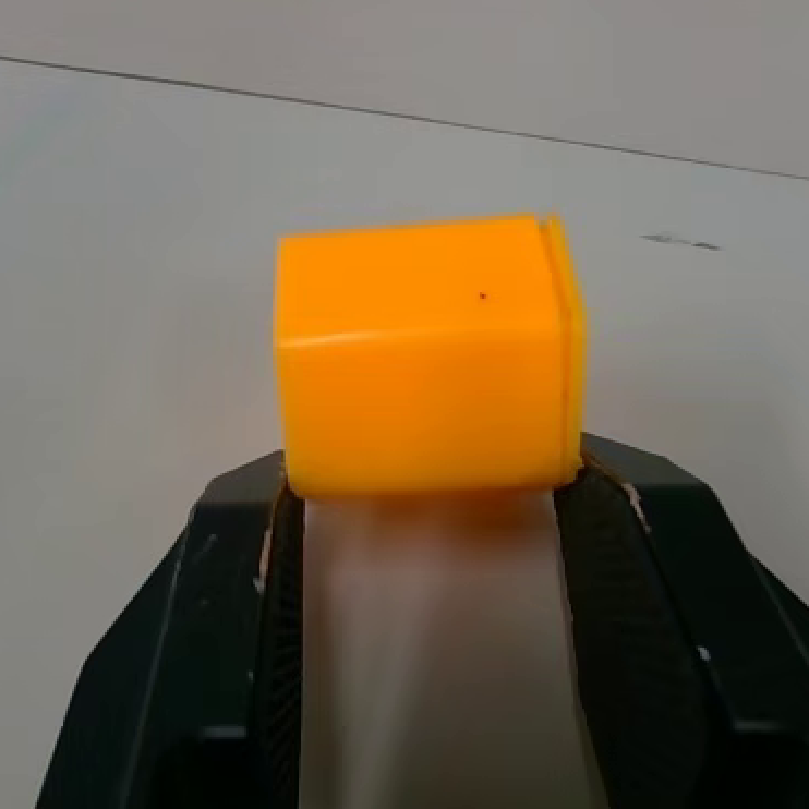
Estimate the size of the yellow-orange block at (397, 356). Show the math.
Physical size: about 2.9 cm
Edge pixels: (275, 361), (583, 350)
Size in the image = sqrt((583 - 275)^2 + (361 - 350)^2) = 308 px
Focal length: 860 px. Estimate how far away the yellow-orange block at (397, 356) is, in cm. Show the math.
Depth = focal length * physical size / size in the image = 860 * 2.9 / 308 = 8.1 cm
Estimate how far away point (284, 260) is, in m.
0.090
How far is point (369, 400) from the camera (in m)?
0.083
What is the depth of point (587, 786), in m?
0.083
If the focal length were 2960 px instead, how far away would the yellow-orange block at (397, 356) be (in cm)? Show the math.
Depth = focal length * physical size / size in the image = 2960 * 2.9 / 308 = 27.9 cm
